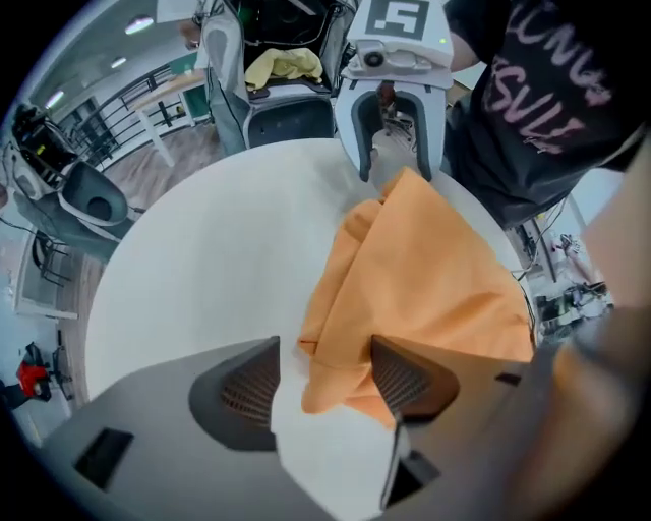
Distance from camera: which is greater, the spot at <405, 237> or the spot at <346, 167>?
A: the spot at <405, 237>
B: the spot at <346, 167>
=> B
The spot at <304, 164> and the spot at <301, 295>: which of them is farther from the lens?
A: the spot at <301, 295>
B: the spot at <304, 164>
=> B
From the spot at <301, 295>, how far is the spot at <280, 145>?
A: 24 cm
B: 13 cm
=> A
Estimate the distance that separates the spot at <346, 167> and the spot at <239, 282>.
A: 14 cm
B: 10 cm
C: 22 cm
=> C
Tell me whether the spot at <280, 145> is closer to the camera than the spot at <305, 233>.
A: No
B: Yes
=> A
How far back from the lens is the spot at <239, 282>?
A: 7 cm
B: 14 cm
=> B
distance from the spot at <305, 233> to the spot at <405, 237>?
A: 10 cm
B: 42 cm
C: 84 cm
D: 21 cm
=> A
